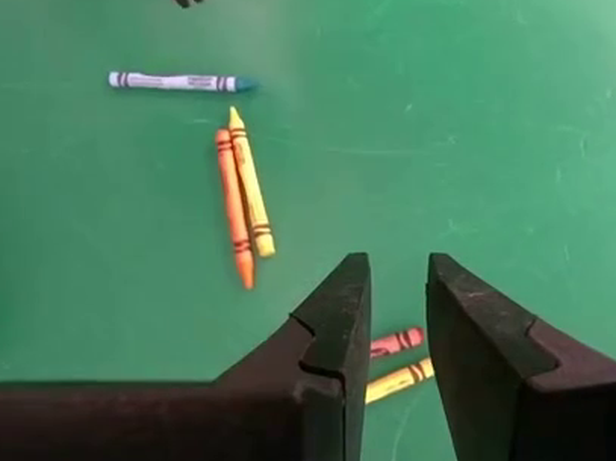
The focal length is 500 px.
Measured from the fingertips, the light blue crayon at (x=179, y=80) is 9 in away.
